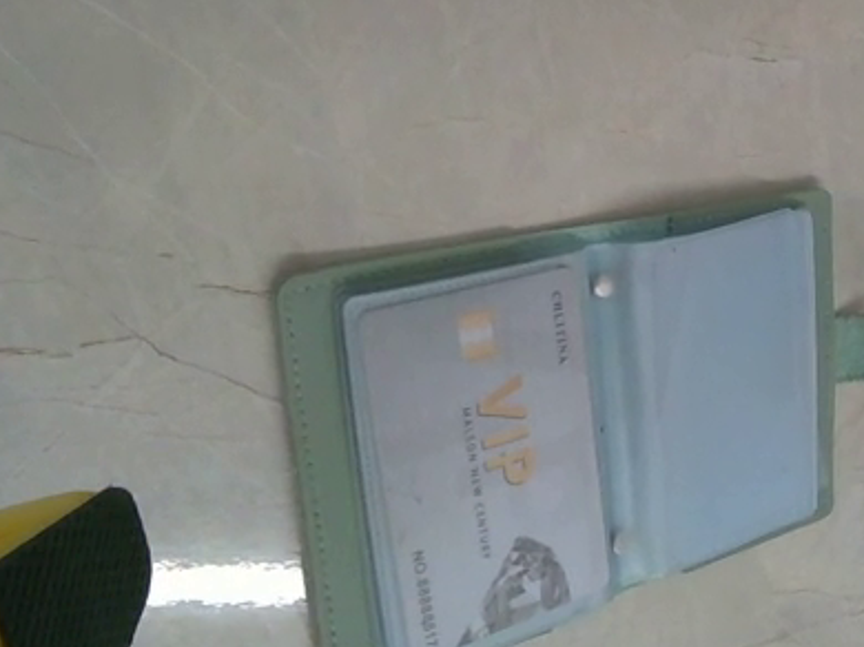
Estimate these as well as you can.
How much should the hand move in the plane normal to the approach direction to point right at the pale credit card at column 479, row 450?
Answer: Move the gripper 0.020 meters to the left and 0.068 meters down.
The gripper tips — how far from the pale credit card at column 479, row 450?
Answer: I estimate 0.116 meters.
